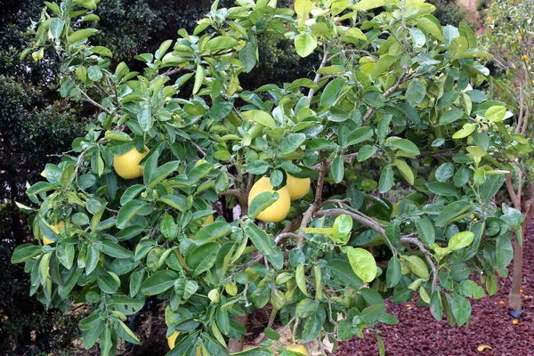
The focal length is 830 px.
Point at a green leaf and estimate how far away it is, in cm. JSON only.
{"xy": [265, 245], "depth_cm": 177.3}
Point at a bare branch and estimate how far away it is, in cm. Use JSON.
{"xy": [354, 217], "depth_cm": 210.1}
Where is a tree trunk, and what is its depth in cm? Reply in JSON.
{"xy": [516, 277], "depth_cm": 450.1}
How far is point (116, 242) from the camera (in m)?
2.017
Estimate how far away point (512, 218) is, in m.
1.959
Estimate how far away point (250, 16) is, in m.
2.172
